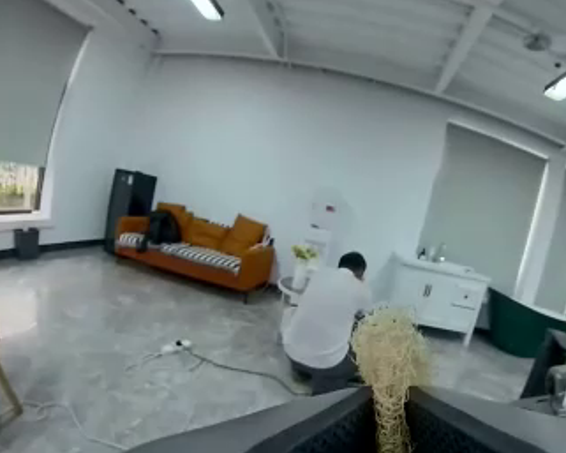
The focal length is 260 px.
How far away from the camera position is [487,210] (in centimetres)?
255.8

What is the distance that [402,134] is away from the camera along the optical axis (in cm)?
275.5

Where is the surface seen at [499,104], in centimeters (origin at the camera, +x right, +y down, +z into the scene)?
(227.6, -149.2, 224.3)

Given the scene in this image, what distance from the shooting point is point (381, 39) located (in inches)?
90.06

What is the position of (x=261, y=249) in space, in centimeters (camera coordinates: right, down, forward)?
(-22.1, 23.2, 285.8)

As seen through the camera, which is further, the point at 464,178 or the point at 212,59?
the point at 212,59

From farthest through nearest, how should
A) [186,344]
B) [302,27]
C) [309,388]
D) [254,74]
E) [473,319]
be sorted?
[254,74]
[302,27]
[473,319]
[186,344]
[309,388]

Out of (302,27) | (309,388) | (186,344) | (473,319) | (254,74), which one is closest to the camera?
(309,388)

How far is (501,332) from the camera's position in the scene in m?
2.064

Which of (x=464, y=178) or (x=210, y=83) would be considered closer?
(x=464, y=178)

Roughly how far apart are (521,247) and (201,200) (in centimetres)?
402.3

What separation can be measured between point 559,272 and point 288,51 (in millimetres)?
4474

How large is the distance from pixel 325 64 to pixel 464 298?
2965mm

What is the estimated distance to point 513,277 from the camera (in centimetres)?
248.7

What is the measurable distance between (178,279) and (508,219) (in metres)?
3.888

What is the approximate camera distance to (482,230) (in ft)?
8.465

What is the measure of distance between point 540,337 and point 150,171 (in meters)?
5.045

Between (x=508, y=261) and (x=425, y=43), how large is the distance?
272.5 cm

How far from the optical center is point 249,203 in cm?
322.0

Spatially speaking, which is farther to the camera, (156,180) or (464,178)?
(156,180)

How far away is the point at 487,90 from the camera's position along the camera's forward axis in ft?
7.362

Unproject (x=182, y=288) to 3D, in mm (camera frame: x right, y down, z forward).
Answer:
(-1007, 580, 2717)

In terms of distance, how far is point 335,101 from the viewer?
295.0cm
